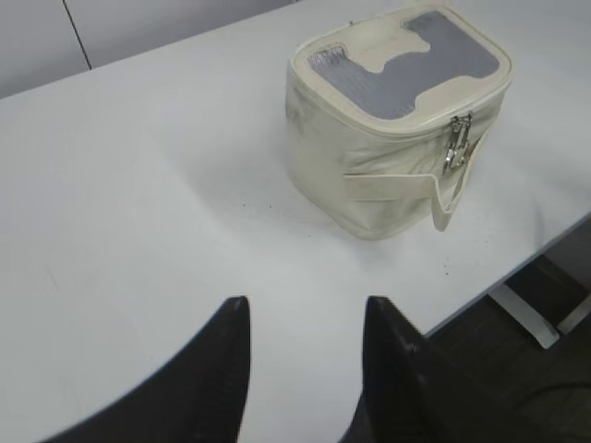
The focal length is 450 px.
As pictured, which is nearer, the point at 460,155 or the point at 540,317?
the point at 460,155

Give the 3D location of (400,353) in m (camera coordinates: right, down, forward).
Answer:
(0.020, 0.028, 0.087)

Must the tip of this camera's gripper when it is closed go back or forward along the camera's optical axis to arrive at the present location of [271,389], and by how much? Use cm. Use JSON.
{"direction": "forward", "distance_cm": 22.8}

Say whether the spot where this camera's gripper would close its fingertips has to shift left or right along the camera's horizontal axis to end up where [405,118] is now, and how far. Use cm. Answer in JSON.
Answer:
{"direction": "right", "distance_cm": 8.2}

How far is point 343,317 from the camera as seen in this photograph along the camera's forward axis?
38.8cm

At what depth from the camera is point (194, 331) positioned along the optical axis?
1.250ft

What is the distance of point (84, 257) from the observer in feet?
1.42

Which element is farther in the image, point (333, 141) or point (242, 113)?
point (242, 113)

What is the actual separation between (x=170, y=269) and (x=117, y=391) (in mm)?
113

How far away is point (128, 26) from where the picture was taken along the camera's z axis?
2.269 feet

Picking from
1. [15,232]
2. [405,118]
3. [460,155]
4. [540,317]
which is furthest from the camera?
[540,317]

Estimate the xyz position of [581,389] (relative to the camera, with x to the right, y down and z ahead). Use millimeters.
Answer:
(655, 421, 1048)

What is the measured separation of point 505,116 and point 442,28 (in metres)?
0.19

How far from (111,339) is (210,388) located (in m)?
0.34

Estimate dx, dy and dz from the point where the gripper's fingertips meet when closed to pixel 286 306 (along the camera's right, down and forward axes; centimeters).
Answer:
(-1.0, 5.2, 27.5)

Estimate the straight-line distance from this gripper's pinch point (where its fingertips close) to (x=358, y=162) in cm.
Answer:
27.0

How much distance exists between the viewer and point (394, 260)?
16.75 inches

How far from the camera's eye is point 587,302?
1127mm

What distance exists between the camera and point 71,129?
56.2 cm

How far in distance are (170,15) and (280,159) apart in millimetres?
364

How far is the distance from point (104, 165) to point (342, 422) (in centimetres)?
37.2

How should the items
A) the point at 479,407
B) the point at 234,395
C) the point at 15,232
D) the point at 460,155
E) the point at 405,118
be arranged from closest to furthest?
1. the point at 479,407
2. the point at 234,395
3. the point at 405,118
4. the point at 460,155
5. the point at 15,232

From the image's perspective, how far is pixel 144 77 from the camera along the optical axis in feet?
2.09

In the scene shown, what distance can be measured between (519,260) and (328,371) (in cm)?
20.8

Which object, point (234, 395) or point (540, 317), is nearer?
point (234, 395)

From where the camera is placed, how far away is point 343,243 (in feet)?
1.45

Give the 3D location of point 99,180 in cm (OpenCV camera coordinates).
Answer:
(-21.6, -2.9, 50.3)
